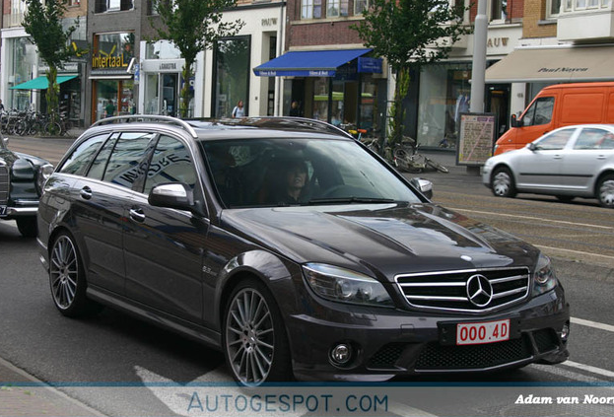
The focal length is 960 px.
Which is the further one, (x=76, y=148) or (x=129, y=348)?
(x=76, y=148)

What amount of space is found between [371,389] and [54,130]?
41.8 metres

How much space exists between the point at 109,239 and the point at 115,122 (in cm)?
128

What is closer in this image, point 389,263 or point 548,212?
point 389,263

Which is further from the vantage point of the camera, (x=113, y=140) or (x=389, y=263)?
(x=113, y=140)

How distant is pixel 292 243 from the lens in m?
4.99

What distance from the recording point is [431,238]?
5.19 m

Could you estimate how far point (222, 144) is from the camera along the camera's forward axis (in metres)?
6.11

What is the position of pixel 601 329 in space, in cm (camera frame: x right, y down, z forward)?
(214, 88, 695)

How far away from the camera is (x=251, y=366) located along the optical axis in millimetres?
5101

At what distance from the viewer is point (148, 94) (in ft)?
164

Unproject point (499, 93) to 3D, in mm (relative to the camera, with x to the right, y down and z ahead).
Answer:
(6513, -3908, 32436)

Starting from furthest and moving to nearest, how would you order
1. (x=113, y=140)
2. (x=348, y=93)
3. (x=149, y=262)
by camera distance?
(x=348, y=93) → (x=113, y=140) → (x=149, y=262)

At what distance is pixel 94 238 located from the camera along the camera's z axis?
681cm

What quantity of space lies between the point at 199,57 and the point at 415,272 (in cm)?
4293

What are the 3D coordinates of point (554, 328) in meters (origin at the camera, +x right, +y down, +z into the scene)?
(1.33, 0.65, 5.14)

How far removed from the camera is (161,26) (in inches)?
1904

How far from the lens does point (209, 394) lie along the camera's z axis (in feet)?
17.1

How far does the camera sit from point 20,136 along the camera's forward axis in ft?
150

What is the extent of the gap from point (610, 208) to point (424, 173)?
36.1 ft

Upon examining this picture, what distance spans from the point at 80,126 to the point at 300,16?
2000cm

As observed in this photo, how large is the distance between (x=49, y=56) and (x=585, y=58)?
25855mm

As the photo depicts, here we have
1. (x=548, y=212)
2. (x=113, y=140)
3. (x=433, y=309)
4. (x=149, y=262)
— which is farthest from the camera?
(x=548, y=212)
